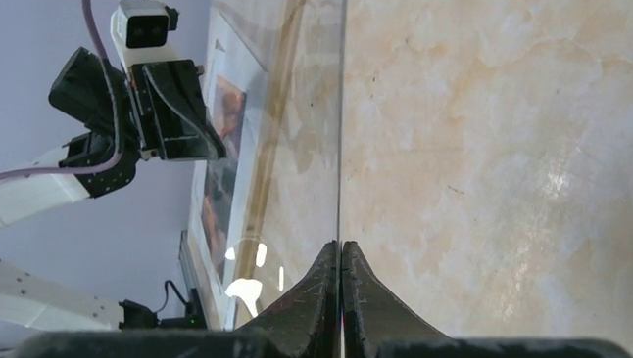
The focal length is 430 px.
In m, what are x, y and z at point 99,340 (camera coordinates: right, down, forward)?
(-0.017, 0.013, 0.035)

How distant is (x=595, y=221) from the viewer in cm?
14.5

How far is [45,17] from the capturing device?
2.582 feet

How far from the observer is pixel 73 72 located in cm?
47.1

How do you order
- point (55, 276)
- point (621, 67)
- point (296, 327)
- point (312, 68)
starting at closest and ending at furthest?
point (296, 327)
point (621, 67)
point (312, 68)
point (55, 276)

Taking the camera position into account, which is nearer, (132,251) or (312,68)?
(312,68)

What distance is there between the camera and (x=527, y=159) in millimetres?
173

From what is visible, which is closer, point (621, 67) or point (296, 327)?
point (296, 327)

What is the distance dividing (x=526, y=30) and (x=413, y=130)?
0.085 m

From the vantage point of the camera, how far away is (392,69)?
26.7 cm

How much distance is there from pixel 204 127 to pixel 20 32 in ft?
1.882

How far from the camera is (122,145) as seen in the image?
0.513 m

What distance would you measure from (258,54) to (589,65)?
431 millimetres

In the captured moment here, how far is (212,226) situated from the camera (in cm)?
71.4

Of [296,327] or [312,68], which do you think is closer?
[296,327]

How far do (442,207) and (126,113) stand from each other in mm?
415

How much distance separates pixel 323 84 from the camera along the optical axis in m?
0.358

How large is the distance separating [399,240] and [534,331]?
0.100 metres

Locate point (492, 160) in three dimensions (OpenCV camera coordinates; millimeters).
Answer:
(82, -8, 190)

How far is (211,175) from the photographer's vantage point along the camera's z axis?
0.728 meters

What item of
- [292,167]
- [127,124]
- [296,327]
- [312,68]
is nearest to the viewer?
[296,327]

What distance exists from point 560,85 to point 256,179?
390 millimetres

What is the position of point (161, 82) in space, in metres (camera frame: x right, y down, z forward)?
(-0.153, -0.096, 0.438)
